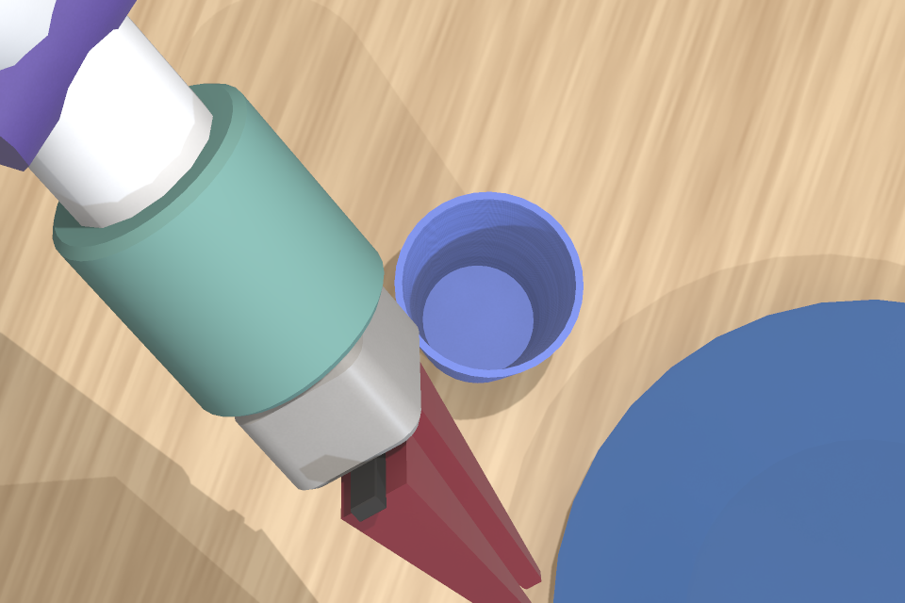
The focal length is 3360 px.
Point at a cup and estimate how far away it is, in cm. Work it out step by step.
Position in the image: (489, 285)
Edge pixels: (448, 201), (533, 366)
Size in pixels = sqrt((533 - 448)^2 + (366 - 201)^2) = 186 px
Actual size: about 7.4 cm
Distance from the camera = focal length * actual size / size in pixels = 3360 * 7.4 / 186 = 133.7 cm
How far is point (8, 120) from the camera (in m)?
0.956
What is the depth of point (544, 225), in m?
1.346
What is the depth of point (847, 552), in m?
1.402
